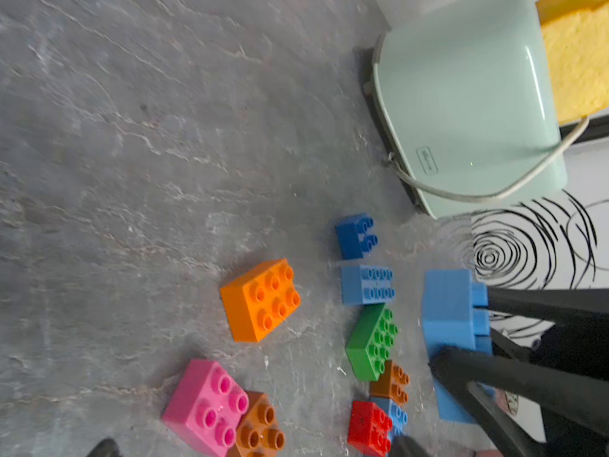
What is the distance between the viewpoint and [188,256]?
0.703 ft

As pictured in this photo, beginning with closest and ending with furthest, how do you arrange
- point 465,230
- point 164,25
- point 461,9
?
1. point 164,25
2. point 461,9
3. point 465,230

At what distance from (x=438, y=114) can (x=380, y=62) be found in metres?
0.08

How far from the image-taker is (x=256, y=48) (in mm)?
299

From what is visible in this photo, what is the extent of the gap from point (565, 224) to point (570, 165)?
11.4 cm

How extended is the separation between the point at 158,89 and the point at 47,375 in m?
0.14

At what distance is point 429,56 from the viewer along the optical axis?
42.8cm

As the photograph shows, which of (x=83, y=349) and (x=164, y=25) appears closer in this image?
(x=83, y=349)

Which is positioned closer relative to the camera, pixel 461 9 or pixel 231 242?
pixel 231 242

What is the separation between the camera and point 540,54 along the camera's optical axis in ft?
1.31

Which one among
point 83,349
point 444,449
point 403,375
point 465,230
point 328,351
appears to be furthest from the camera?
point 465,230

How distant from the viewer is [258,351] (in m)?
0.25

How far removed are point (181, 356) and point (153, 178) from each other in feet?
0.29

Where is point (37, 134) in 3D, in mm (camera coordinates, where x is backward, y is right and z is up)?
(-153, -112, 36)

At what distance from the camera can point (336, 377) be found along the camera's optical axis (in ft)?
1.08

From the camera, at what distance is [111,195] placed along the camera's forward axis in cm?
17.8

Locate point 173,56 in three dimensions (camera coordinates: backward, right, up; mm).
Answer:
(-225, -78, 94)

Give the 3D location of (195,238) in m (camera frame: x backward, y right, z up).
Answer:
(-0.220, -0.063, -0.006)

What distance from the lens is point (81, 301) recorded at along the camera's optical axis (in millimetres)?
160

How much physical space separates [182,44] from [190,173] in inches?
2.93

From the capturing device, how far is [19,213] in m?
0.14

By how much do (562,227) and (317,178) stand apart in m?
0.67

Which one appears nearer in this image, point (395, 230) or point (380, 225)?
point (380, 225)
